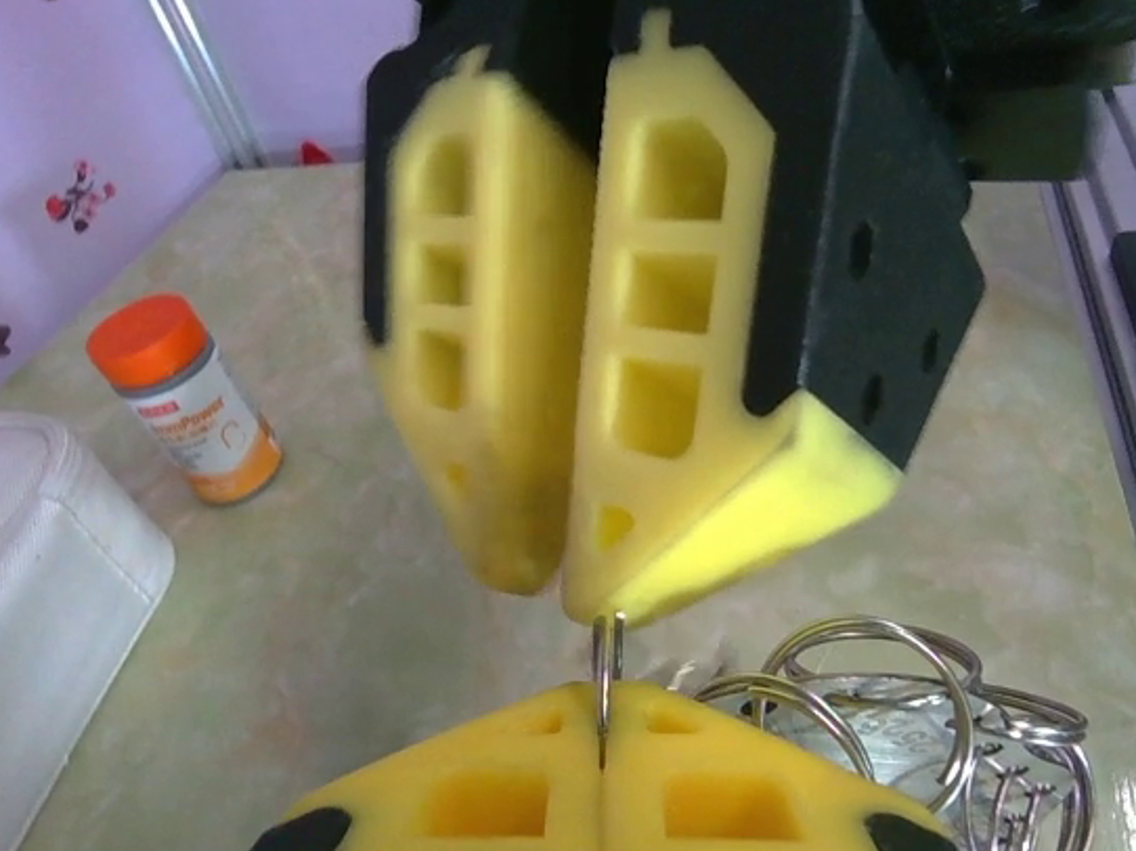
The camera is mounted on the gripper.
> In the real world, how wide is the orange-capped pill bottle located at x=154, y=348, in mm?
47 mm
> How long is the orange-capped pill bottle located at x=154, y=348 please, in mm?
115 mm
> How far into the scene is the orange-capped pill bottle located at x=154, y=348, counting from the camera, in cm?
38.5 cm
